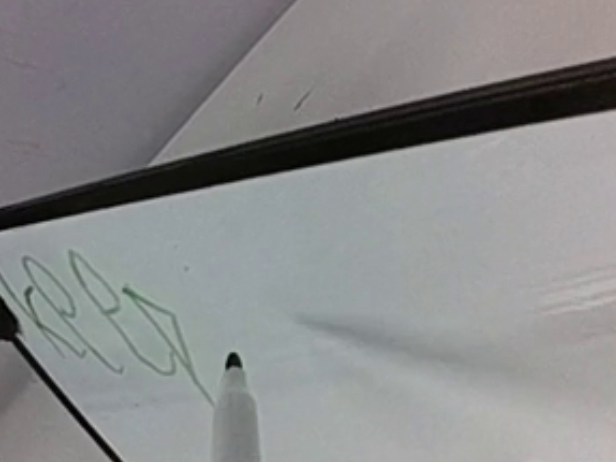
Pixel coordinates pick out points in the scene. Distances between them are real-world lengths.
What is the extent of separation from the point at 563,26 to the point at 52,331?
390 mm

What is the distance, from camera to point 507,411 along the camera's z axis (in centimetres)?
13.9

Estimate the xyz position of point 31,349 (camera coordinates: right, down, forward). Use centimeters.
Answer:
(-10.1, 4.3, 25.5)

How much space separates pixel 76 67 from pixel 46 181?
0.378 feet

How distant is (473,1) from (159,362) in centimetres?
44.9

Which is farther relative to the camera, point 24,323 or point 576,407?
point 24,323

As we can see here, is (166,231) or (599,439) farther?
(166,231)

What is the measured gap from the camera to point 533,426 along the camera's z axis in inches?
5.40

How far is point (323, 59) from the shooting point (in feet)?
2.100

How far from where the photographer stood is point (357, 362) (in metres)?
0.154

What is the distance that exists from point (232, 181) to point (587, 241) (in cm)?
6.5

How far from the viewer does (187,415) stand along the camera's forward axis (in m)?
0.216

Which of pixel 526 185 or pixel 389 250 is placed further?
pixel 389 250

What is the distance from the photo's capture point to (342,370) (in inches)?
6.26

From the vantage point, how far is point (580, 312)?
0.376 ft

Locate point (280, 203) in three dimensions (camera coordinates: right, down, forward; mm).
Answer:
(-5, -5, 134)

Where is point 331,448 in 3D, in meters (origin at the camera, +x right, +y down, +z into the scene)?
(0.007, 0.055, 0.184)

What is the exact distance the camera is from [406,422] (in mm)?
159

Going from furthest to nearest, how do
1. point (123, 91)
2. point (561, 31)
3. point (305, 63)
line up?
point (123, 91)
point (305, 63)
point (561, 31)

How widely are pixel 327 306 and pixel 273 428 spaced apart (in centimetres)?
6.2

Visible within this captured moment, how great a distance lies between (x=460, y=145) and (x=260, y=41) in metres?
0.670

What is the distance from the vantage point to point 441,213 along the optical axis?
11.7 centimetres

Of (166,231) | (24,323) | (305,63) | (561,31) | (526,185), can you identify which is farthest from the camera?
(305,63)
